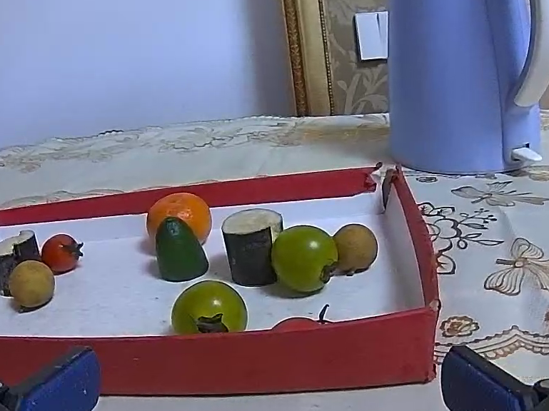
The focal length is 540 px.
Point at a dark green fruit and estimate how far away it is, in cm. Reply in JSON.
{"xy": [180, 255], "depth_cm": 31.3}
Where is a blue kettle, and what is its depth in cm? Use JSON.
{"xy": [474, 58], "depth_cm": 40.8}
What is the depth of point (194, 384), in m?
0.210
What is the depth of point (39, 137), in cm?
112.4
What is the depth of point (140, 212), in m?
0.391
